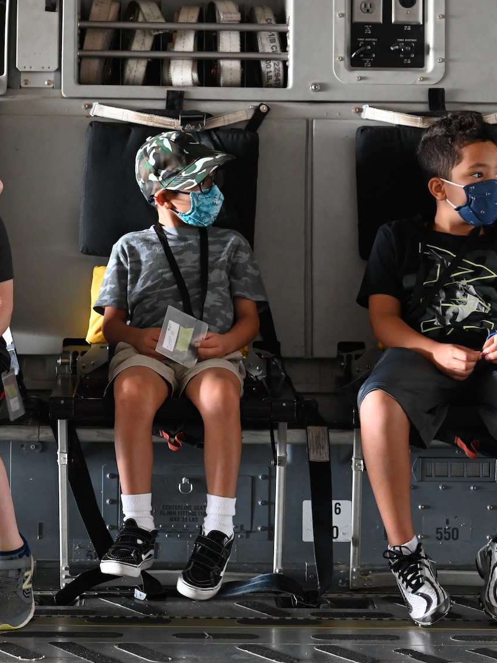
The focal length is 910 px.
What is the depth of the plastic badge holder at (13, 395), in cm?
280.9
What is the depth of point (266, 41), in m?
3.564
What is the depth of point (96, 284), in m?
3.340
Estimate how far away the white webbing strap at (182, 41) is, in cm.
354.9
